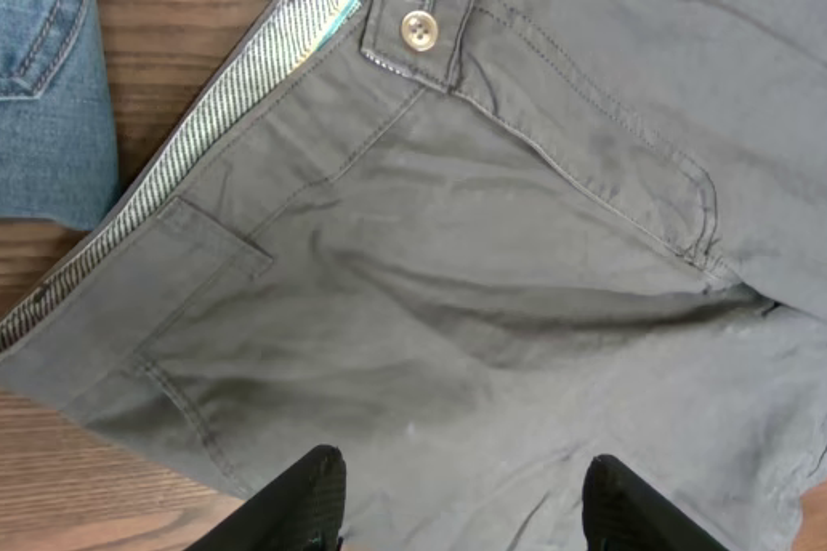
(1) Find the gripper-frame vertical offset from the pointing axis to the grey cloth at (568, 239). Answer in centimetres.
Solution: down 2.5
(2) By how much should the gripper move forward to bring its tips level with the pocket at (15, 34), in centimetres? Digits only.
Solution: 10.5
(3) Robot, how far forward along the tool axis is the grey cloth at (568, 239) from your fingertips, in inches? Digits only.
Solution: 7.4
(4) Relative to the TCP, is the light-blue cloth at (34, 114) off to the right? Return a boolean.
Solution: false
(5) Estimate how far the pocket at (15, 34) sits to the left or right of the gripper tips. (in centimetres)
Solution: left 13.8
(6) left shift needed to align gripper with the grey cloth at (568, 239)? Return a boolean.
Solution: false
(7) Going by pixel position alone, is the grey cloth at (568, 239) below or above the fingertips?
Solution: above
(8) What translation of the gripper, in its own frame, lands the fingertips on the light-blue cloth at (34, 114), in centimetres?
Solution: left 13.9, then up 5.0, then forward 10.3
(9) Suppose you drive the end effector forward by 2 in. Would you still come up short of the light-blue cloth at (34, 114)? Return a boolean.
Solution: true
